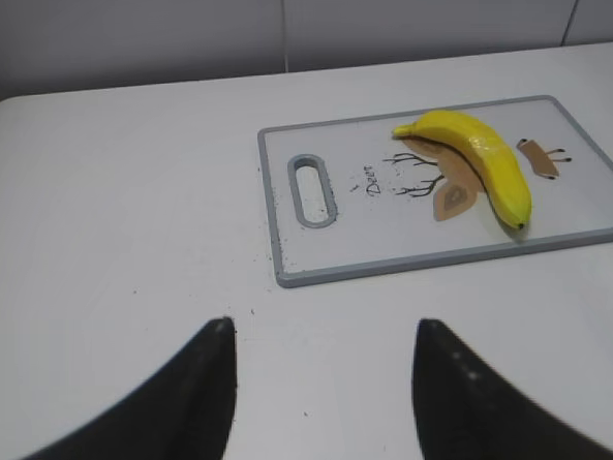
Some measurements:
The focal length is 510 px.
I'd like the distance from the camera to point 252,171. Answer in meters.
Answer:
Around 0.553 meters.
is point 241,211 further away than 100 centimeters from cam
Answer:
no
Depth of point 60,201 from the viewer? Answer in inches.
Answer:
About 21.3 inches from the camera.
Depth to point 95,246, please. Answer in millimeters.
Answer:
492 millimeters.
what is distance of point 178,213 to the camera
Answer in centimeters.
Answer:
Estimated at 51.6 centimeters.
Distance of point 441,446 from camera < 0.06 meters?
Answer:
no
